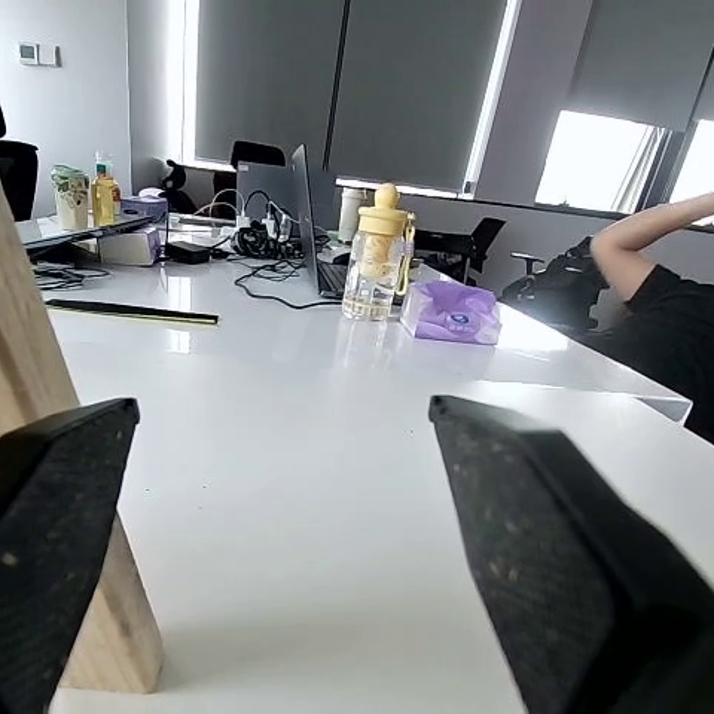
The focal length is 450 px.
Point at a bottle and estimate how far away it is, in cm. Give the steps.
Pixel: (386, 231)
Edge pixels: (369, 318), (392, 186)
Size in pixels = √((392 − 369)² + (318 − 186)²) = 134 px
Real size ≈ 18.5 cm
Distance from the camera = focal length × real size ÷ size in pixels = 450 × 18.5 ÷ 134 = 62.1 cm
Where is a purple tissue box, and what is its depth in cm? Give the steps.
Pixel: (442, 311)
Edge pixels: (403, 307), (498, 316)
Size in pixels = √((498 − 403)² + (316 − 307)²) = 95 px
Real size ≈ 13.0 cm
Distance from the camera = focal length × real size ÷ size in pixels = 450 × 13.0 ÷ 95 = 61.6 cm
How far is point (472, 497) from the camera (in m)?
0.084
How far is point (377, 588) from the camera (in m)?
0.215
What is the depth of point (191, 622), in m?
0.188
